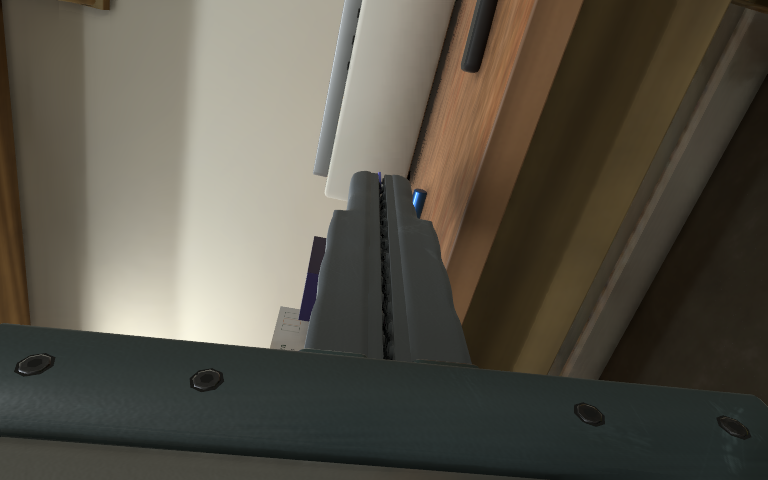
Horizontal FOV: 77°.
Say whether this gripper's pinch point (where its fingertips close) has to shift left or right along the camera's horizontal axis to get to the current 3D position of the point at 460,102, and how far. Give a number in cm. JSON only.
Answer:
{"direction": "right", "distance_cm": 4.3}

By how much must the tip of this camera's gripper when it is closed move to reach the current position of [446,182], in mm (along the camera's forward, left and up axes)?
(42, -35, 12)

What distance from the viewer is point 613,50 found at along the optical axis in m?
0.254

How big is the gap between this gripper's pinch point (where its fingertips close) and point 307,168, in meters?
0.819

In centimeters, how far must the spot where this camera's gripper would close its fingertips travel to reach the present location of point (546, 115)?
12.3

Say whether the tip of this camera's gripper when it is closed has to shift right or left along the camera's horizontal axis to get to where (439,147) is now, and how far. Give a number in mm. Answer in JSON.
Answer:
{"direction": "right", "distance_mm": 35}

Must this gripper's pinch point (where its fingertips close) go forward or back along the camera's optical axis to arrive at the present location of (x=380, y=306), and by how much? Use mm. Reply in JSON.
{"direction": "back", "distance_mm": 94}

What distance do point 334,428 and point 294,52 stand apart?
0.931 meters

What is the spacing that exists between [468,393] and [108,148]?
107.2 cm

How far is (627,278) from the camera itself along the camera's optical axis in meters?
1.143

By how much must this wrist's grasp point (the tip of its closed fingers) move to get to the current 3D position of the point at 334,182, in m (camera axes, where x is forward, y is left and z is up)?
(0.134, 0.033, 0.023)

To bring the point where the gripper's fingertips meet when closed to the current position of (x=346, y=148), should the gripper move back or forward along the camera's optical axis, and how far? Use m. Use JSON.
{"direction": "forward", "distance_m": 0.124}

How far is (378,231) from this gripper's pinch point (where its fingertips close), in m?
0.059

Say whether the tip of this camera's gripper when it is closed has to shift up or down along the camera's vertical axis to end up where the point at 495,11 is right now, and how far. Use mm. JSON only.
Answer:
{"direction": "up", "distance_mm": 88}

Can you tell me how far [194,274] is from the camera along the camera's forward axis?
3.596 feet

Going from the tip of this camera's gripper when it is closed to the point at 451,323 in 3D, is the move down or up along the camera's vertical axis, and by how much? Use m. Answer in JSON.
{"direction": "down", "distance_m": 0.037}

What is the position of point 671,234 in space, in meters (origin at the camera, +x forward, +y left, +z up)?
(1.096, -0.658, 0.013)

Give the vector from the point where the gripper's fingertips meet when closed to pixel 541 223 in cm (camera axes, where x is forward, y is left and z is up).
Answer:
(8.9, -10.0, -0.7)

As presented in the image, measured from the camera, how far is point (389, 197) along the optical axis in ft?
0.584
